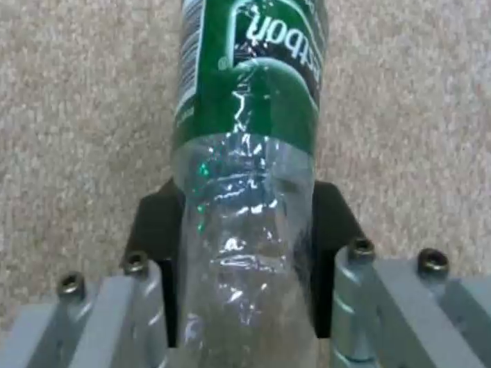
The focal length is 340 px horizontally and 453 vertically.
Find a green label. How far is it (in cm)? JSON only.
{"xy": [254, 14], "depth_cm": 9.8}
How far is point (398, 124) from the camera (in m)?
0.177
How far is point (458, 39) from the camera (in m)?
0.202
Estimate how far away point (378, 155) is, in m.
0.170
